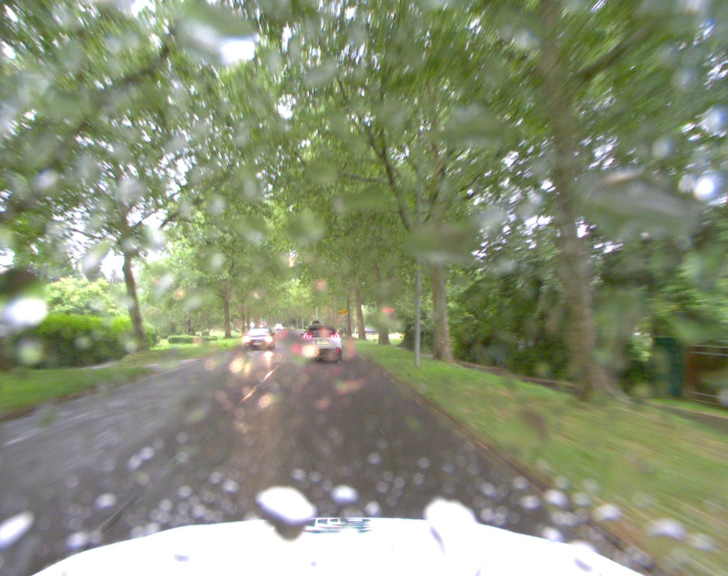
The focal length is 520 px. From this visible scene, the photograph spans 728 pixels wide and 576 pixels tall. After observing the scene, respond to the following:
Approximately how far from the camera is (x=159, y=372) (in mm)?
16507

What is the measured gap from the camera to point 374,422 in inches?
313

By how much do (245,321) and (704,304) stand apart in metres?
60.4

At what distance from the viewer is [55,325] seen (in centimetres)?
2531

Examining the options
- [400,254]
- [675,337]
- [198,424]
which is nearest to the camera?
[198,424]

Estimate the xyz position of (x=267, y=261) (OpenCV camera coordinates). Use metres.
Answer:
(-10.22, -2.63, 52.86)

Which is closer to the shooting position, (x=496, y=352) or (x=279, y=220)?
(x=279, y=220)

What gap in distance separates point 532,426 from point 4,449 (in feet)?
22.2

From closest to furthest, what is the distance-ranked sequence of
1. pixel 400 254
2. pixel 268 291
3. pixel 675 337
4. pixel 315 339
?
pixel 675 337 → pixel 315 339 → pixel 400 254 → pixel 268 291

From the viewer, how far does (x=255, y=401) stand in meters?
10.2

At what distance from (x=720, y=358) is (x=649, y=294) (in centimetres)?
553

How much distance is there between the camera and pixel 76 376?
12.8 metres

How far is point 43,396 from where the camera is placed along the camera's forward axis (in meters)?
9.76

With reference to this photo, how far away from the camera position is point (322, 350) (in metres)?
21.0

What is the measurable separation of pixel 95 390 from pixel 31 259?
67.7 feet

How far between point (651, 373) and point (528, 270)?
5672mm

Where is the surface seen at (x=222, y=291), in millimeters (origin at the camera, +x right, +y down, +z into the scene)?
(-16614, 442, 58306)

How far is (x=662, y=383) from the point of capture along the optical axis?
17312 mm

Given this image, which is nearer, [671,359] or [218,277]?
[671,359]

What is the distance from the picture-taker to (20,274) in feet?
77.8

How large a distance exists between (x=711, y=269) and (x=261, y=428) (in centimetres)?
1677

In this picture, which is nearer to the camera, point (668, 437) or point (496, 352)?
point (668, 437)

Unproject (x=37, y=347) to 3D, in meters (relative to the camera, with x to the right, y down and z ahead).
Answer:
(-15.54, 2.77, 23.03)
